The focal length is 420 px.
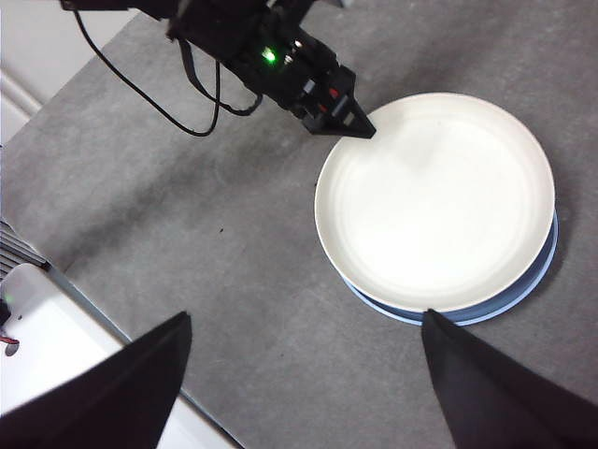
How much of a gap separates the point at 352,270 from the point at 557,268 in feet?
0.567

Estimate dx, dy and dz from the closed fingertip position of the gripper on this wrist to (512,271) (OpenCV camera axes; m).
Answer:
(0.164, 0.009, 0.215)

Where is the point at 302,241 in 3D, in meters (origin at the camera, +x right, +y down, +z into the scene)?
(-0.004, 0.020, 0.446)

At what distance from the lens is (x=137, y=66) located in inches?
27.76

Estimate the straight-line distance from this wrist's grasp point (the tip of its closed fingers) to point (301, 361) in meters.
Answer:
0.283

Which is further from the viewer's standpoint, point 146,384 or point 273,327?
point 273,327

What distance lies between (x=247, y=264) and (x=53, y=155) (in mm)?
411

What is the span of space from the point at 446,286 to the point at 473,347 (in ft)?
0.916

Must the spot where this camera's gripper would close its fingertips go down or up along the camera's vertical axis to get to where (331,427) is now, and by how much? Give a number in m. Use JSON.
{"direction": "down", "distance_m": 0.142}

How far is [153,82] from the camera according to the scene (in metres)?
0.671

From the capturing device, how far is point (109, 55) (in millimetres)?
749

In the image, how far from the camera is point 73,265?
533 mm

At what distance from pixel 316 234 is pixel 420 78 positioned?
0.235 m

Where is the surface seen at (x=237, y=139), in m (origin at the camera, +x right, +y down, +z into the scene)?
(-0.090, -0.109, 0.550)

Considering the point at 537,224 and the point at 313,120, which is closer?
the point at 537,224

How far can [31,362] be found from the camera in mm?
475

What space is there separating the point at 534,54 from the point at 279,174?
12.54 inches

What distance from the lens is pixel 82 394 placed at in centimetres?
7.9

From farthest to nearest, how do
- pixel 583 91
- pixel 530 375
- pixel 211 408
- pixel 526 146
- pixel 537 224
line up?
pixel 583 91
pixel 211 408
pixel 526 146
pixel 537 224
pixel 530 375

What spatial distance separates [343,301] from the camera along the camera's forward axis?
0.402 meters

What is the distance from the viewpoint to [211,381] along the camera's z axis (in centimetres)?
40.6

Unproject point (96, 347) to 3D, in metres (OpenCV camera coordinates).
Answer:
(-0.228, 0.135, 0.460)

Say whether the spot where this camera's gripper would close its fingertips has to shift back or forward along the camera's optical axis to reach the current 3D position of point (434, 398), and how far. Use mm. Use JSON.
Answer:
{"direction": "forward", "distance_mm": 219}

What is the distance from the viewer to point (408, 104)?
42.3cm

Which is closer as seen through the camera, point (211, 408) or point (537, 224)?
point (537, 224)

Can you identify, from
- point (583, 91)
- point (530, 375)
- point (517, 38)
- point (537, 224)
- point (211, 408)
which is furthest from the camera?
point (517, 38)

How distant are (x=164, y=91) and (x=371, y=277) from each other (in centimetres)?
45.9
